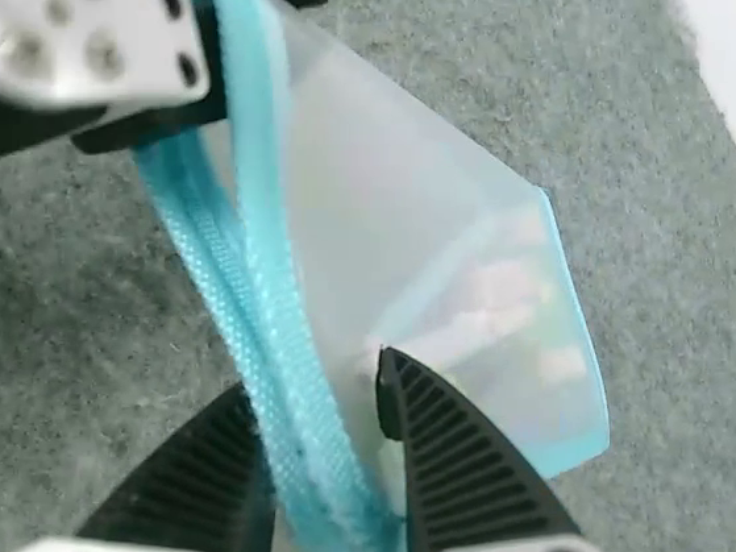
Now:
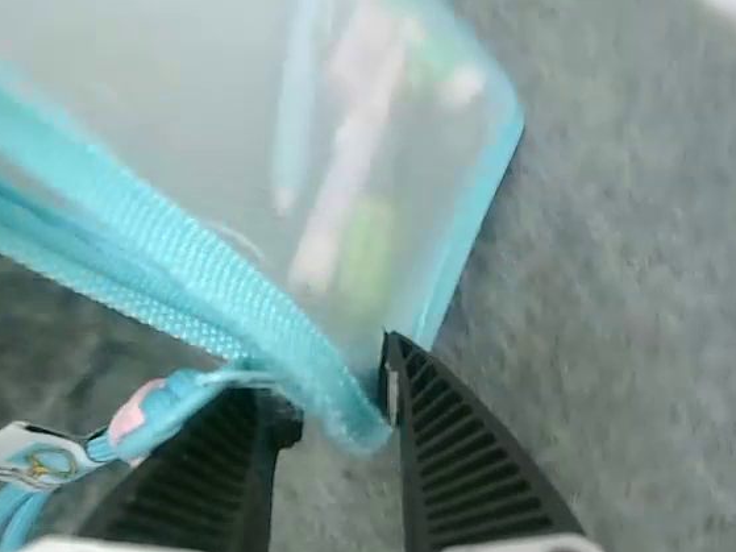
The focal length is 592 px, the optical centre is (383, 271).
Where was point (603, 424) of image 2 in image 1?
[588, 511]
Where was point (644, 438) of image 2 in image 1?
[614, 534]
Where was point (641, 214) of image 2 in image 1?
[667, 361]
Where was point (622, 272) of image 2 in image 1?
[639, 399]
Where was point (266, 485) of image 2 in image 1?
on the gripper
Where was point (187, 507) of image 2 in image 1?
on the gripper
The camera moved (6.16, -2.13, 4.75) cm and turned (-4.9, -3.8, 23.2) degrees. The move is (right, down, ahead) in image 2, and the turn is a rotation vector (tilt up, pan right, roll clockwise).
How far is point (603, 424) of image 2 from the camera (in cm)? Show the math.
In image 1: (588, 511)
Lens distortion: small
With the camera's turn undone = (588, 511) rotated by (4.9, 3.8, -23.2) degrees = (696, 354)
Disparity in x = 696 - 603 = 93 px
Pixels from centre = 696 - 383 = 313 px
Depth = (focal length × move right - pixels from centre × move ahead) / disparity = (592 × 6.16 - 313 × 4.75) / 93 = (3646.72 - 1486.75) / 93 = 2159.97 / 93 = 23.2 cm
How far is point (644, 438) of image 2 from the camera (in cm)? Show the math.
In image 1: (614, 534)
Lens distortion: small
With the camera's turn undone = (614, 534) rotated by (4.9, 3.8, -23.2) degrees = (729, 365)
Disparity in x = 729 - 644 = 85 px
Pixels from centre = 729 - 383 = 346 px
Depth = (focal length × move right - pixels from centre × move ahead) / disparity = (592 × 6.16 - 346 × 4.75) / 85 = (3646.72 - 1643.5) / 85 = 2003.22 / 85 = 23.6 cm
